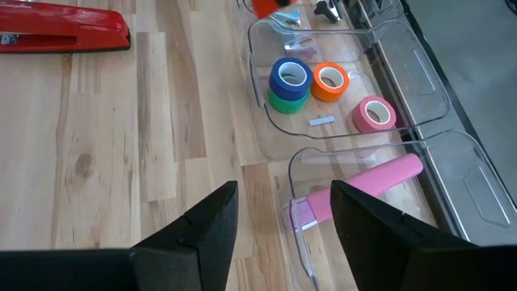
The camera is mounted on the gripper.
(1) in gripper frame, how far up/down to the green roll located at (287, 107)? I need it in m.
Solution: down 0.030
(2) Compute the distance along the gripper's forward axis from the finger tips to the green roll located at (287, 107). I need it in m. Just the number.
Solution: 0.301
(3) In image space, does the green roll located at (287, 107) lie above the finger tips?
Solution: yes
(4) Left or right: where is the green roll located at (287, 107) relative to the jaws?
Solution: right
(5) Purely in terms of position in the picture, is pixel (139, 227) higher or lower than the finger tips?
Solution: lower
